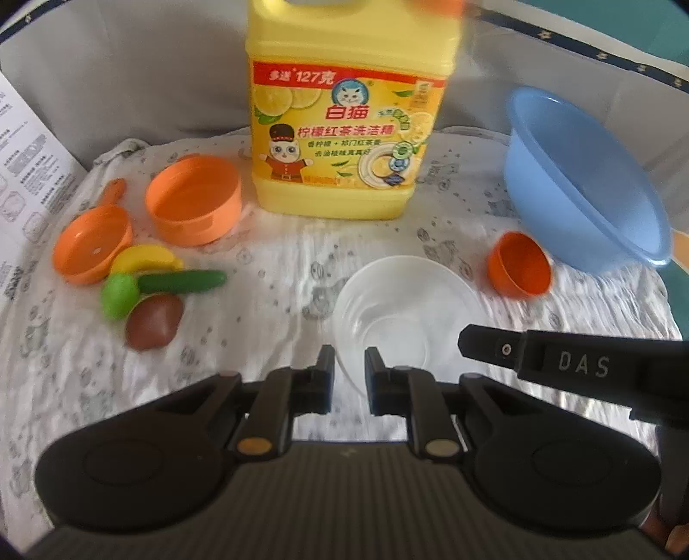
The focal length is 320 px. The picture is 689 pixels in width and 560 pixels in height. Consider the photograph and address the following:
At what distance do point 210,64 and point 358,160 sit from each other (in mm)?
235

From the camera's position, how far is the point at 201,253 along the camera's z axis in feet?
0.834

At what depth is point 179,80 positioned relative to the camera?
0.300 metres

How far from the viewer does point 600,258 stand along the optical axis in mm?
262

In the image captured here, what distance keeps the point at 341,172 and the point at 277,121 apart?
6.7 centimetres

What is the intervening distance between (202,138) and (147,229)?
5.94 inches

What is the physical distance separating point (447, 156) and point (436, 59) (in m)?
0.186

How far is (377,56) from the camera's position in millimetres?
175

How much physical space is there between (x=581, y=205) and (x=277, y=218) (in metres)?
0.275

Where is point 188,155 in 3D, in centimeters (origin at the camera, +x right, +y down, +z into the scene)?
(-16.2, -12.3, 28.0)

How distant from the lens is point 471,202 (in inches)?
12.94

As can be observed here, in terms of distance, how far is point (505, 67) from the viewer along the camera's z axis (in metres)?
0.318

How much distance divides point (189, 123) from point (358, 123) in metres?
0.268

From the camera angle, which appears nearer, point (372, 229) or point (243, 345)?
point (243, 345)

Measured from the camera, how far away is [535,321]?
26.0 cm

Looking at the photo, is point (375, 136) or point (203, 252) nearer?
point (375, 136)

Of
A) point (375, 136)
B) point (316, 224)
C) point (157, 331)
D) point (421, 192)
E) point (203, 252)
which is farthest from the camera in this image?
point (421, 192)

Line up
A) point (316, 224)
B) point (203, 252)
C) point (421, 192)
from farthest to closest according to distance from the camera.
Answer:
point (421, 192), point (316, 224), point (203, 252)

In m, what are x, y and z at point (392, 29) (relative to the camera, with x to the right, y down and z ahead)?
(0.029, -0.159, 0.160)

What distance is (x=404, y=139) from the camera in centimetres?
23.1

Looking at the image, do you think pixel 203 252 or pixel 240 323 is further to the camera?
pixel 203 252

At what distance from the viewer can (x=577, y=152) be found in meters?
0.363

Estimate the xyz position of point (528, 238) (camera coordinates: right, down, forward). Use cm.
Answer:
(17.2, -3.6, 26.9)
